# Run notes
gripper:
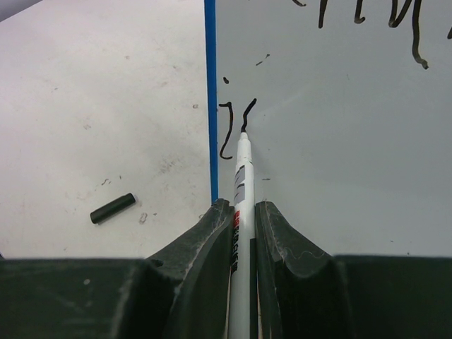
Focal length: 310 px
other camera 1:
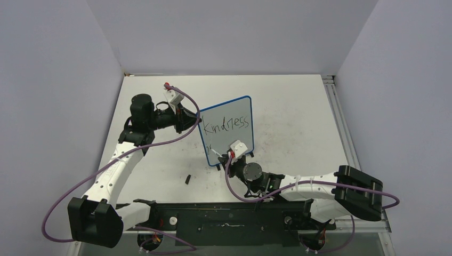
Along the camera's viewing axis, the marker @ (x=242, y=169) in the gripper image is 15.9cm out.
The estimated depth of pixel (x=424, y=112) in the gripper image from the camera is 14.1cm.
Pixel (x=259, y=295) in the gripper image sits 10.2cm from the camera.
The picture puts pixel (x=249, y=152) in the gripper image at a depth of 17.1cm.
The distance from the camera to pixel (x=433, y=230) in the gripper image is 18.2cm.
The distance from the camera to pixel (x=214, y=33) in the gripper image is 16.0cm.
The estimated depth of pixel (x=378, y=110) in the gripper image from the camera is 15.0cm.
